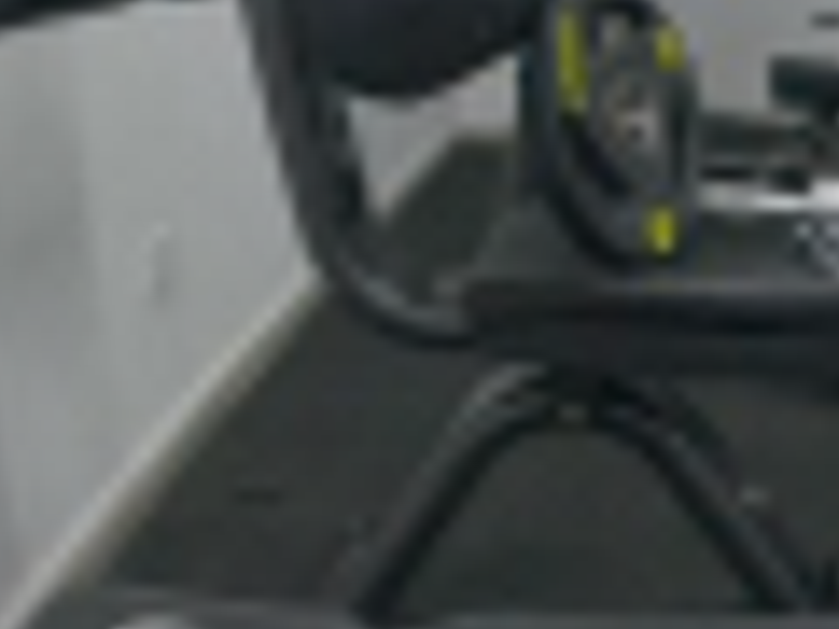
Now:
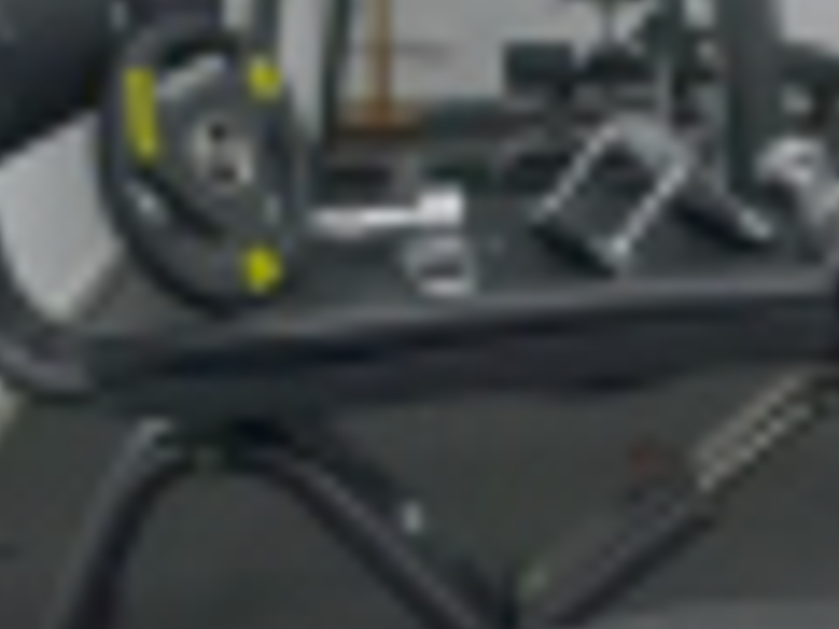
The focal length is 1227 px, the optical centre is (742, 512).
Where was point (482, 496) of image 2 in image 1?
[758, 492]
